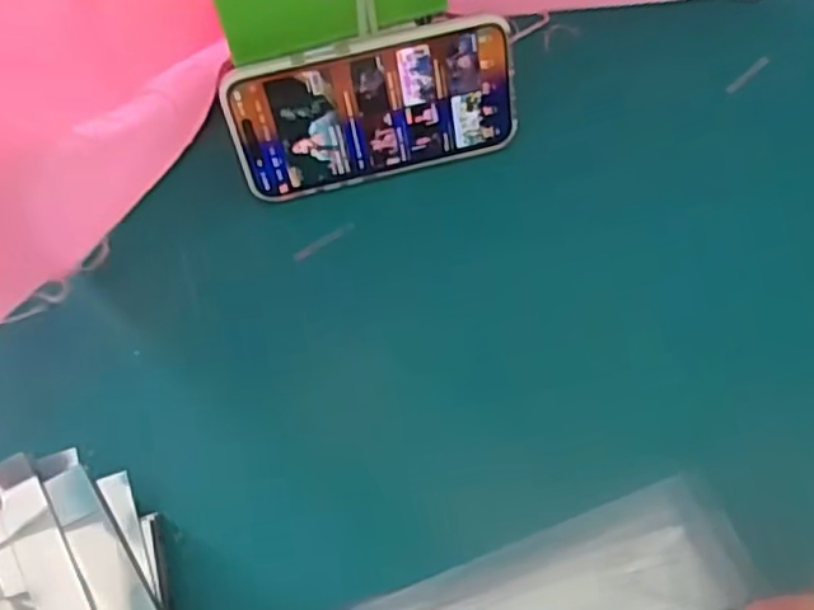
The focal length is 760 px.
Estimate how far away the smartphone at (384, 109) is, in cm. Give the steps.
Edge pixels: (233, 139), (515, 72)
Physical size parallel to the image plane ≈ 16.4 cm
Size in the image = √((515 - 233)² + (139 - 72)²) = 290 px
Depth = focal length × physical size / size in the image = 760 × 16.4 / 290 = 43.0 cm
